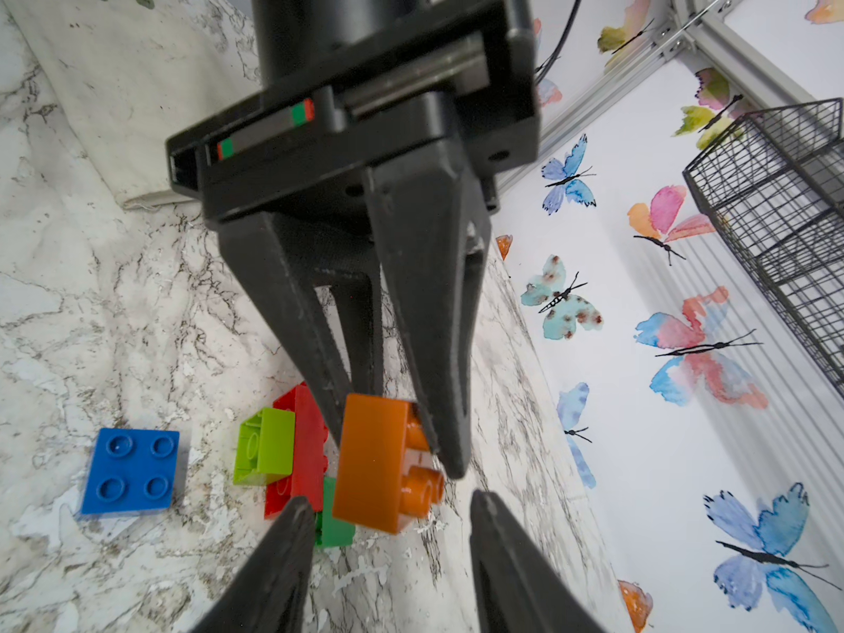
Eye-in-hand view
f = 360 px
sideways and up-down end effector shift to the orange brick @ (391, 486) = Right: 0.1 centimetres; up: 1.4 centimetres.
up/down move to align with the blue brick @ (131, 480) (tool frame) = Down: 3.9 centimetres.
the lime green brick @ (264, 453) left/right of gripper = Left.
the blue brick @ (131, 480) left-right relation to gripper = Left.
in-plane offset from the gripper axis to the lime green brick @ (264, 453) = Left: 6.2 centimetres; down: 5.2 centimetres.
